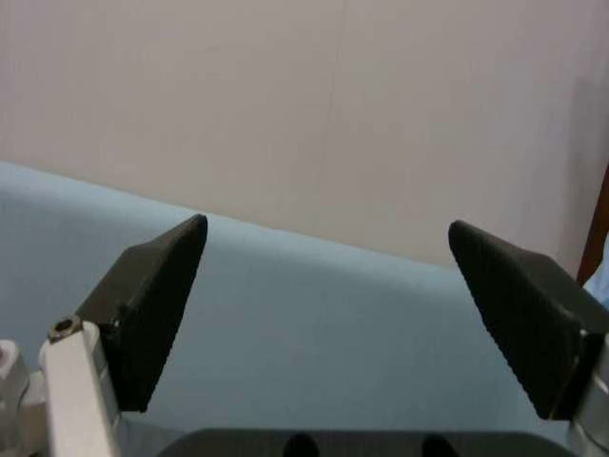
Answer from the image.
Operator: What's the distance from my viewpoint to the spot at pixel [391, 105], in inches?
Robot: ~30.3 inches
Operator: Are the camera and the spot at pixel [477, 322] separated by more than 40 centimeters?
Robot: yes
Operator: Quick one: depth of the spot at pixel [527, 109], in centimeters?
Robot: ~79.4 centimeters
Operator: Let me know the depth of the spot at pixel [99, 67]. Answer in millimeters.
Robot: ~692 millimeters
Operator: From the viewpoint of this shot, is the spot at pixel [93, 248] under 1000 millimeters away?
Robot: yes
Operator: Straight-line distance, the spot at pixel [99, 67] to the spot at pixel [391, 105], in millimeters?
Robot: ~690 millimeters
